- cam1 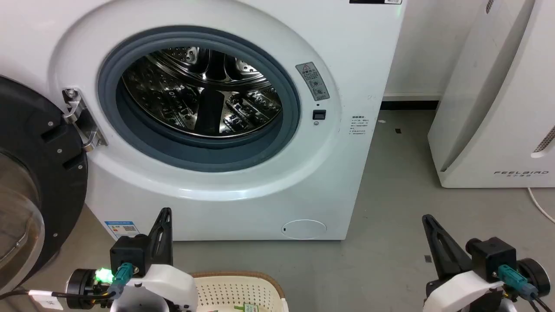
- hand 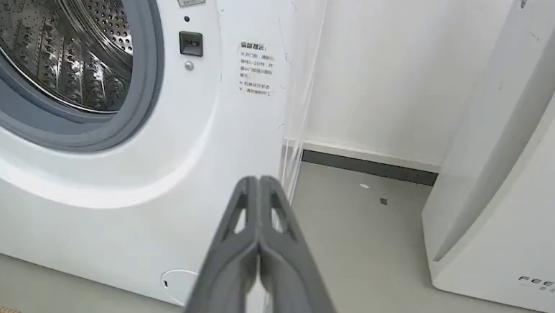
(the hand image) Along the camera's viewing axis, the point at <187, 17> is 31.9 centimeters out.
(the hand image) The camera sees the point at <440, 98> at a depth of 82.2 centimeters.
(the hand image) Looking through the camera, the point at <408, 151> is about 91.8 centimeters away.
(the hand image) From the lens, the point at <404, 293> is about 68.6 centimeters away.
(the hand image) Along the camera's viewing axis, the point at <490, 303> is 68.0 centimeters out.
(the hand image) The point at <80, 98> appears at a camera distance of 64.9 centimeters.
